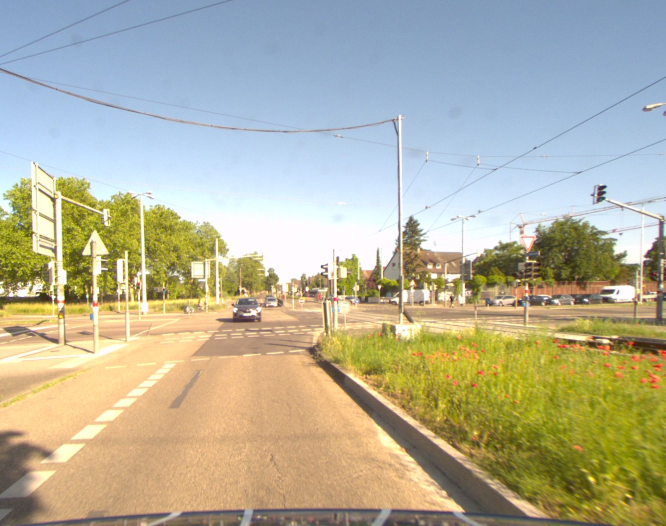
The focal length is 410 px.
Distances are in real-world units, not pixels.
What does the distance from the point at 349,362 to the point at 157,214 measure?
59.8 metres

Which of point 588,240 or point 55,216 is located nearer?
point 55,216

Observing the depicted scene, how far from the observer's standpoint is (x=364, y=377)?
7611mm

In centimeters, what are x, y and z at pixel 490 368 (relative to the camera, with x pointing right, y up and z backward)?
(233, -166, -678)

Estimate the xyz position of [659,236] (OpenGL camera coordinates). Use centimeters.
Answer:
(1798, 126, -2793)

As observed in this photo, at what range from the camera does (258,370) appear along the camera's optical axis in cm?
906

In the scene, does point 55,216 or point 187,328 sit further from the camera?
point 187,328

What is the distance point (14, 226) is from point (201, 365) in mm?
63438

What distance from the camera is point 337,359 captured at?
30.7 feet

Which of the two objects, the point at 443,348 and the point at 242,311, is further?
the point at 242,311

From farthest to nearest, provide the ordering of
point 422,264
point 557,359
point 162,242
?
point 422,264 → point 162,242 → point 557,359

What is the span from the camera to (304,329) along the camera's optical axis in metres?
20.0

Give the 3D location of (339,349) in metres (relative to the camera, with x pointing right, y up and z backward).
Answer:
(0.07, -2.08, -9.86)

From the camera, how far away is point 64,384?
7.18 meters

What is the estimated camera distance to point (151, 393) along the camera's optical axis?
6.71 meters

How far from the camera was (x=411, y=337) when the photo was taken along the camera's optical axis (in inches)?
426

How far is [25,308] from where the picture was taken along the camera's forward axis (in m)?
45.4

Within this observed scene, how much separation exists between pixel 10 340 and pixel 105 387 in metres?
12.8

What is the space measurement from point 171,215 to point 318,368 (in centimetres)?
5783

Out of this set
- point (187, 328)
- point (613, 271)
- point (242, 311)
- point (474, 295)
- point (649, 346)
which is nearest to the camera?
point (649, 346)

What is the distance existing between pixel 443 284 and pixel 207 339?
5948cm

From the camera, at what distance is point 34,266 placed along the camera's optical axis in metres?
48.4

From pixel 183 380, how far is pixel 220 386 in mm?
1121
